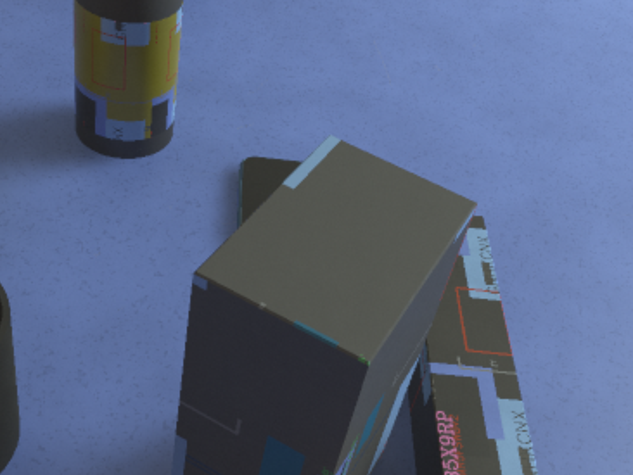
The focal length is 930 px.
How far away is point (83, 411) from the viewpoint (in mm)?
456

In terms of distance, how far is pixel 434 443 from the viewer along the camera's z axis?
0.433 meters

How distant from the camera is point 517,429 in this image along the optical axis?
0.441 meters

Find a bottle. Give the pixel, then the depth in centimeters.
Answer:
(127, 25), 53.3 centimeters

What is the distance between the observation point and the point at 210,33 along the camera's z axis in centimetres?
72.6

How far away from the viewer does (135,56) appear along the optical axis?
0.548m

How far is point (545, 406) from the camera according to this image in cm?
50.7

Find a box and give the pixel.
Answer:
(303, 361)

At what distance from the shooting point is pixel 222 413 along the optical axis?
33.6 centimetres

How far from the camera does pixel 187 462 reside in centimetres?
36.7
